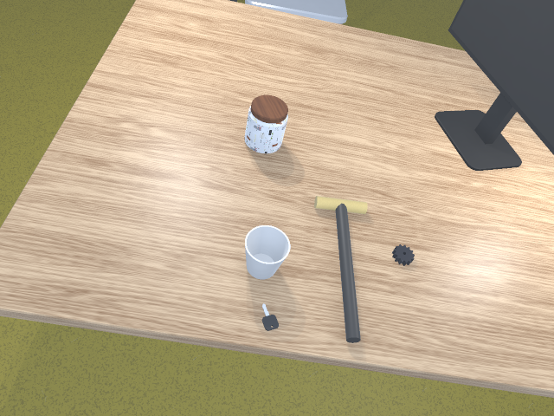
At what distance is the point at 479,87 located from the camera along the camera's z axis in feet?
4.474

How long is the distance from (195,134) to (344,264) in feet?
1.505

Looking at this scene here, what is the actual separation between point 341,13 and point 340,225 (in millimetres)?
1315

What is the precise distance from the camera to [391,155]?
109.7cm

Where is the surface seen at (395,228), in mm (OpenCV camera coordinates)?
(255, 44, 952)

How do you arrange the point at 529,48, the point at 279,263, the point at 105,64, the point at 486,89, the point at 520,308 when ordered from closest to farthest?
the point at 279,263 < the point at 520,308 < the point at 529,48 < the point at 105,64 < the point at 486,89

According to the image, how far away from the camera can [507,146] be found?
118.8cm

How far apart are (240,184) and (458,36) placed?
0.762 m

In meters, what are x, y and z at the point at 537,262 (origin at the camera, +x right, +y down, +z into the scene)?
(0.567, 0.118, 0.964)

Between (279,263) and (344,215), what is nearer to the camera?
(279,263)

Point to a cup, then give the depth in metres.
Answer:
[266,250], 0.841 metres

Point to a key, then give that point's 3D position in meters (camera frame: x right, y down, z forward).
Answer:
[269,320], at (-0.013, 0.195, 0.768)

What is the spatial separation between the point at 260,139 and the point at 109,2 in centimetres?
198.9

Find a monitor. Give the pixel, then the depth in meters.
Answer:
[514,68], 1.050 meters

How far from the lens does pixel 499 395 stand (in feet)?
4.721

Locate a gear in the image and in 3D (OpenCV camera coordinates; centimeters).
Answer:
(402, 255), at (25.5, 9.5, 89.4)

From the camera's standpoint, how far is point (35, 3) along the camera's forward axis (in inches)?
91.56

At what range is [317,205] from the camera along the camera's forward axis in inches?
36.66

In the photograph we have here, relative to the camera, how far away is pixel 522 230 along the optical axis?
101.5 cm

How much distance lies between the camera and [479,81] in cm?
138.9

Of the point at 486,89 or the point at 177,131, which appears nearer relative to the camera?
the point at 177,131
